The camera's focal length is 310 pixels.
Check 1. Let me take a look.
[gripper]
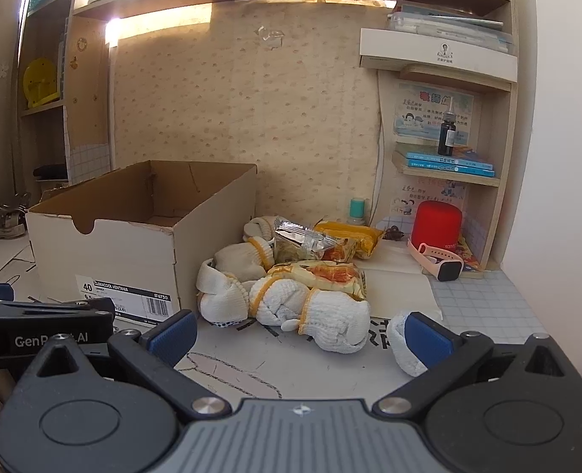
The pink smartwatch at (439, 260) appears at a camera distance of 17.9 inches.
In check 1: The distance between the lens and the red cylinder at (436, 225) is 17.8 inches.
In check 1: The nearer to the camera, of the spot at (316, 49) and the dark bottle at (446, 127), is the dark bottle at (446, 127).
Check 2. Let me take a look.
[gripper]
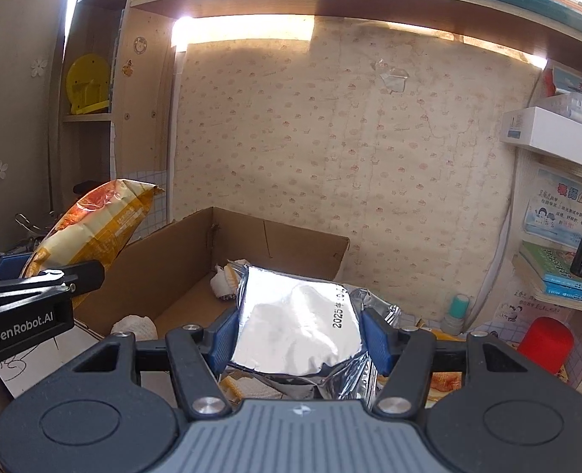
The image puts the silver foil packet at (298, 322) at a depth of 5.1 inches.
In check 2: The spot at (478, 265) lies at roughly 16.7 inches from the camera.
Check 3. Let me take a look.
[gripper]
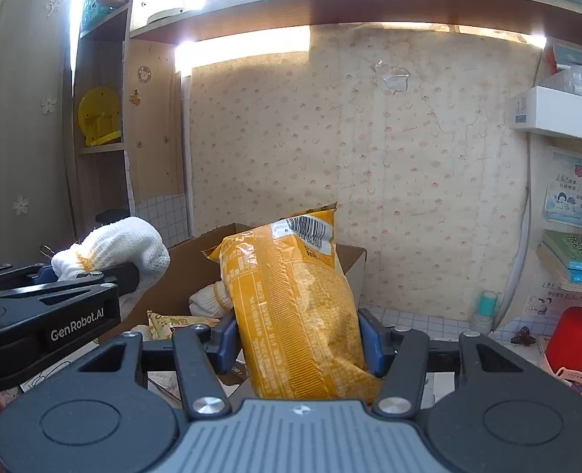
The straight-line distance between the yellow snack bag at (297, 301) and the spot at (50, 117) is 23.6 inches.
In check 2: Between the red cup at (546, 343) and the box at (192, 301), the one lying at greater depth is the box.
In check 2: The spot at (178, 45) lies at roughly 19.4 inches from the camera.
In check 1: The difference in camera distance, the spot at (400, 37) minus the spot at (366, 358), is 1.8 inches.
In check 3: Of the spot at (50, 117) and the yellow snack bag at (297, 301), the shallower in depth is the yellow snack bag at (297, 301).
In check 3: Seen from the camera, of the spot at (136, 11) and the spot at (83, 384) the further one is the spot at (136, 11).
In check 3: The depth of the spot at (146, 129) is 19.4 inches.
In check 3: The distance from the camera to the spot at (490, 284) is 16.3 inches.
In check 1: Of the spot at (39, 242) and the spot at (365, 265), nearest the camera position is the spot at (39, 242).
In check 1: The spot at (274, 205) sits 25.0 inches from the camera.
